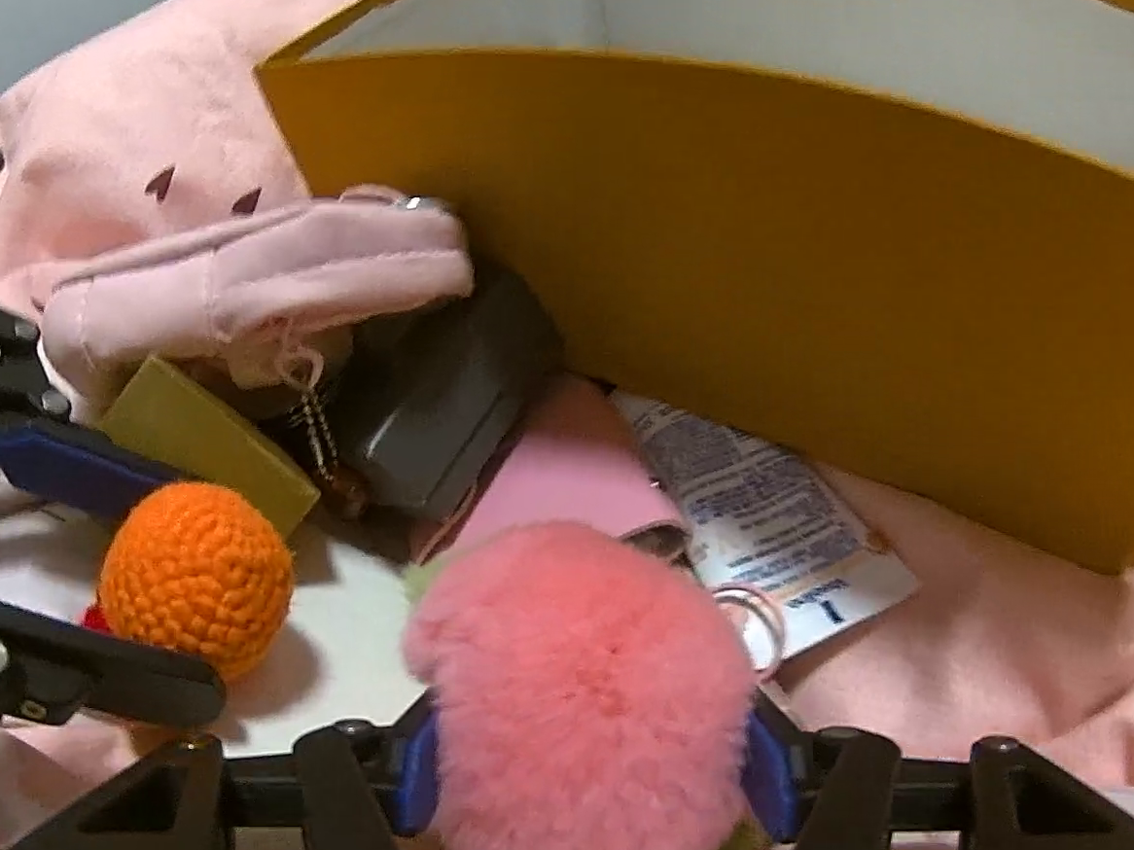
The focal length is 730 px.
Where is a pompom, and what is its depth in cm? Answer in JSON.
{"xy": [583, 696], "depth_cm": 11.1}
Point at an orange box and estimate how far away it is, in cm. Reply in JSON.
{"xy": [806, 278], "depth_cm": 15.8}
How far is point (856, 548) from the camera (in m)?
0.197
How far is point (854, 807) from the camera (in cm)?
7.7
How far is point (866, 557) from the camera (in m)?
0.195
